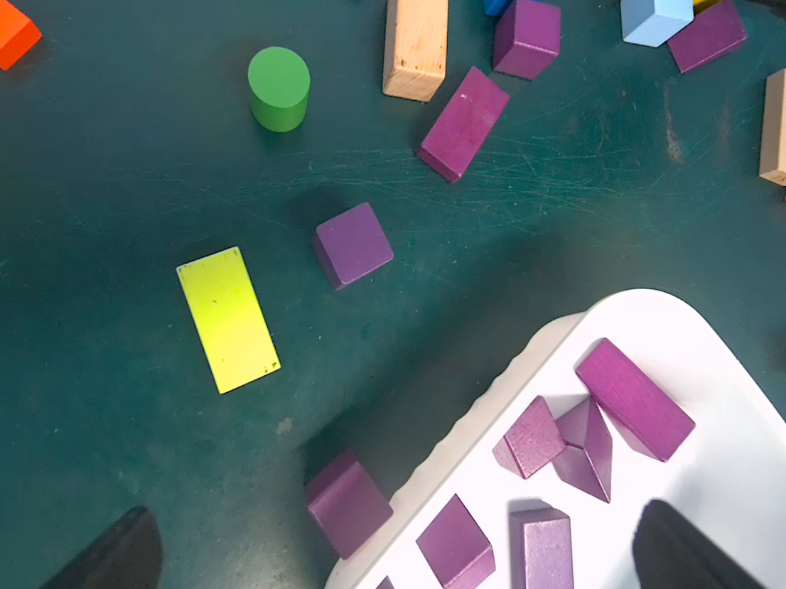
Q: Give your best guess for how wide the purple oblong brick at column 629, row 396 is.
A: Just about 1.2 in.
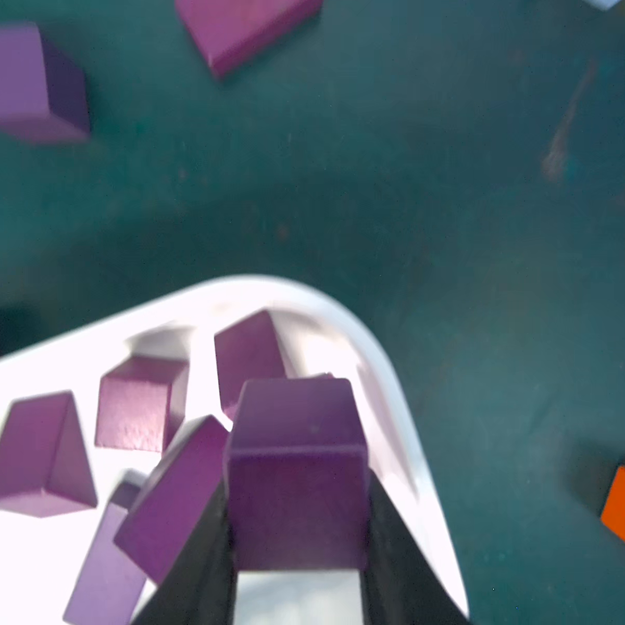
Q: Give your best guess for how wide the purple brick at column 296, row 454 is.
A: Just about 1.2 in.
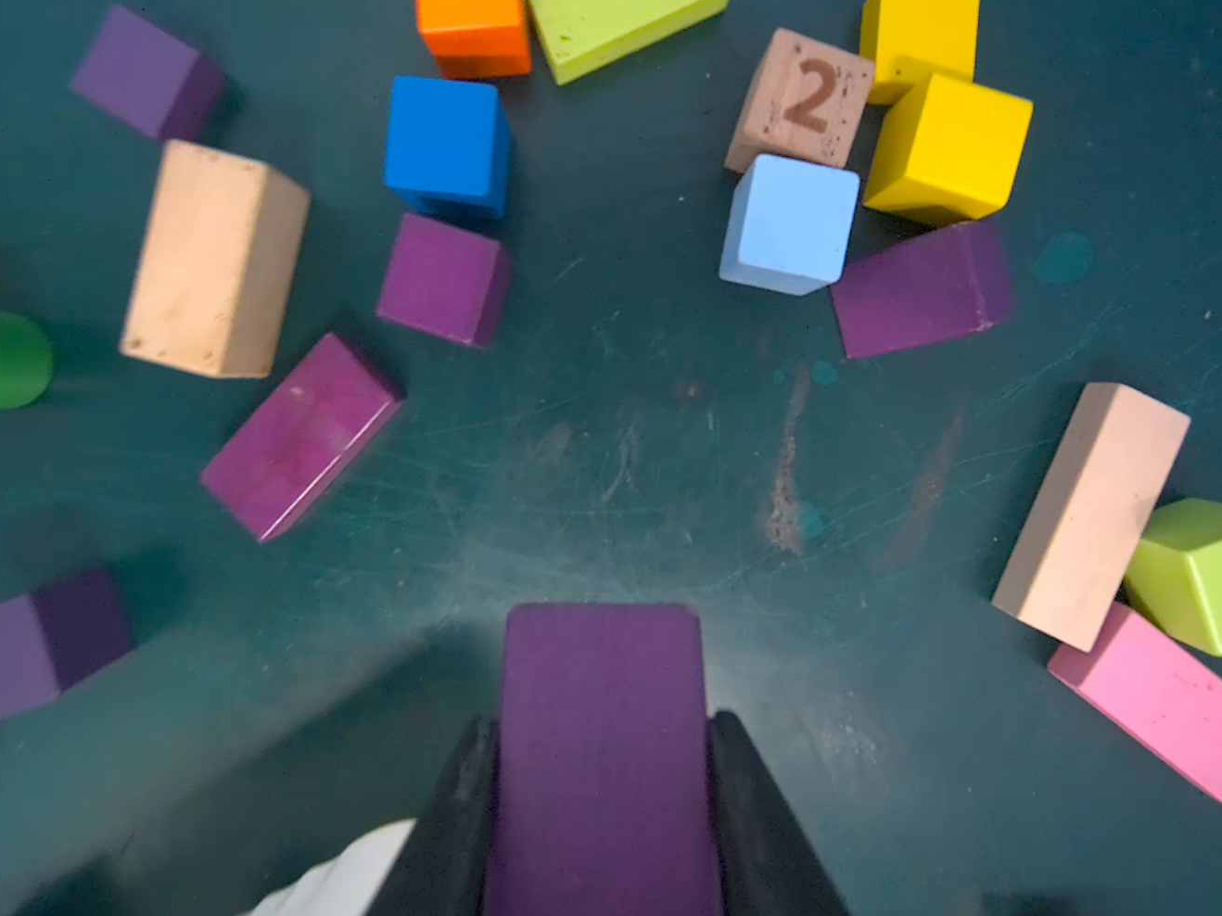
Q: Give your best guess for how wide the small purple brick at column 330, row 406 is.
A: Just about 1.2 in.
